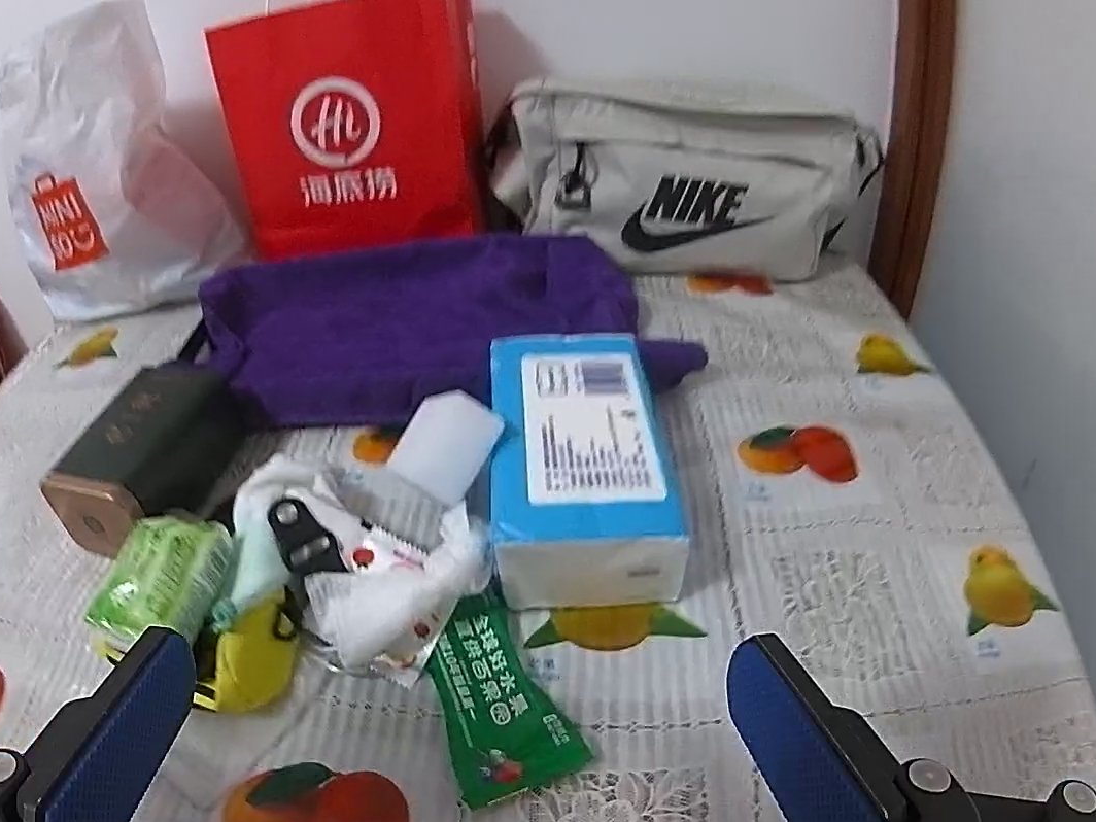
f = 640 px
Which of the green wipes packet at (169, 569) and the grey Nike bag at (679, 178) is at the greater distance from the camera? the grey Nike bag
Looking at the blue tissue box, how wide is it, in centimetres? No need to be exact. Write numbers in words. nine centimetres
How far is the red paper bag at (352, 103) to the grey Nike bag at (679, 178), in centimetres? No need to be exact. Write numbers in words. twenty-nine centimetres
